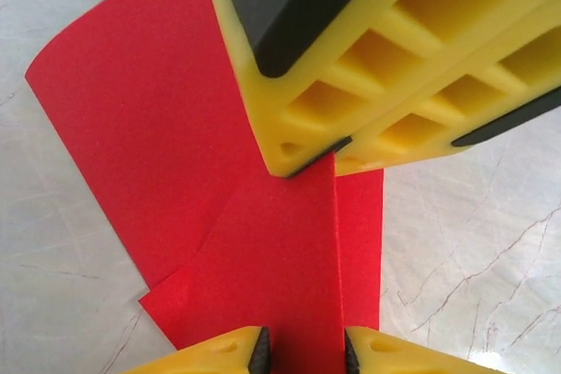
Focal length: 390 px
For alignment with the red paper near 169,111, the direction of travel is left.
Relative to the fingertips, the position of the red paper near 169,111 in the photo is higher.
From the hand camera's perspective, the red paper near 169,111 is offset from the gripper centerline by 4.1 centimetres up.
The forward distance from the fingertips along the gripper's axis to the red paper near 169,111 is 6.6 centimetres.
